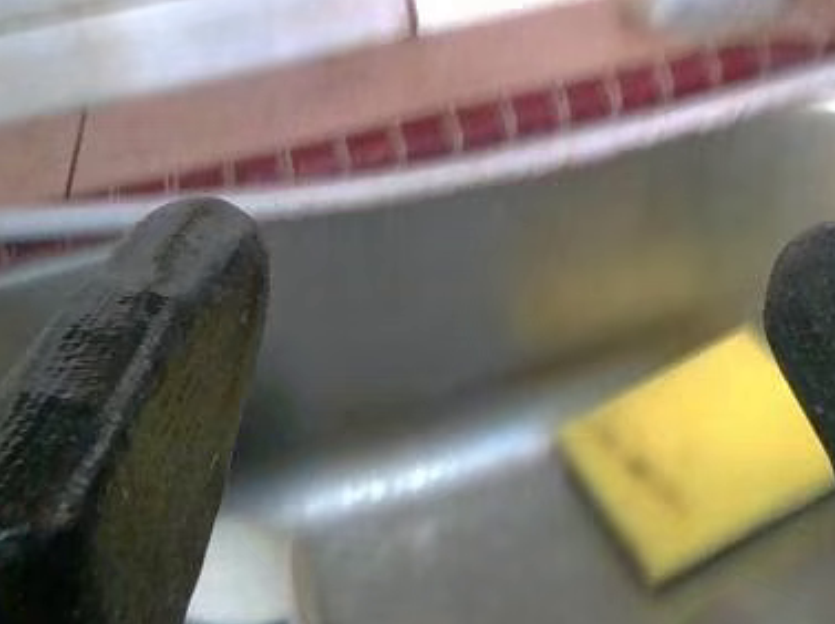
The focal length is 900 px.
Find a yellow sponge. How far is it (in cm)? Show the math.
Pixel: (705, 452)
Opposite edges: (654, 378), (739, 536)
Apparent size = √((739 - 654)² + (536 - 378)²) = 179 px
True size ≈ 6.6 cm
Distance = focal length × true size / apparent size = 900 × 6.6 / 179 = 33.2 cm
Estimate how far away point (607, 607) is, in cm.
32.6
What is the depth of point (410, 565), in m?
0.344
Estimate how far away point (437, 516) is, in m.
0.357
